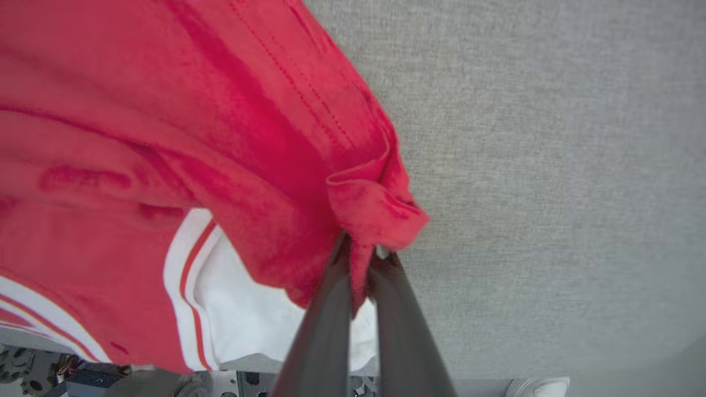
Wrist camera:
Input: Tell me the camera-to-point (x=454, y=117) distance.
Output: approx. 11.6 cm
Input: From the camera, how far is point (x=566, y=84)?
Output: approx. 11.4 cm
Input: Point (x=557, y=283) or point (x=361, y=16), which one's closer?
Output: point (x=361, y=16)
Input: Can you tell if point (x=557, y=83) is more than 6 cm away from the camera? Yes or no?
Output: yes
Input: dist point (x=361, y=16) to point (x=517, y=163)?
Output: approx. 9.3 cm
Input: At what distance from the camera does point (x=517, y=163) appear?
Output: approx. 12.4 cm
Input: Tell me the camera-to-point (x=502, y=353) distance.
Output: approx. 17.0 cm
